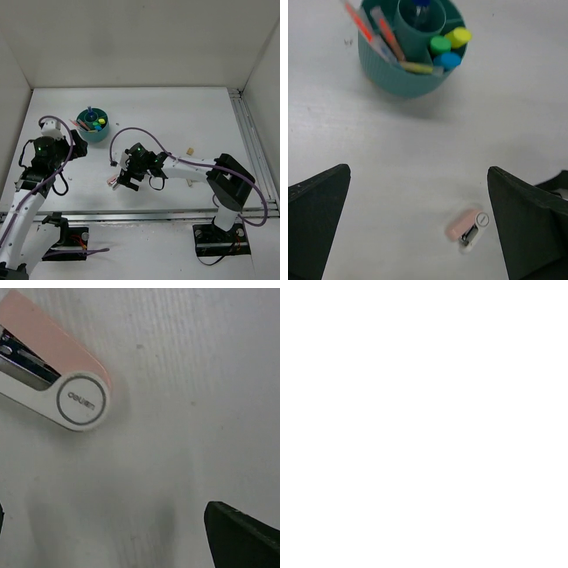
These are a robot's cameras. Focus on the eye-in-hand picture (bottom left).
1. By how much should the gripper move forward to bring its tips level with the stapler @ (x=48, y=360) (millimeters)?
46 millimetres
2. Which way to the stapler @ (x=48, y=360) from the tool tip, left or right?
left
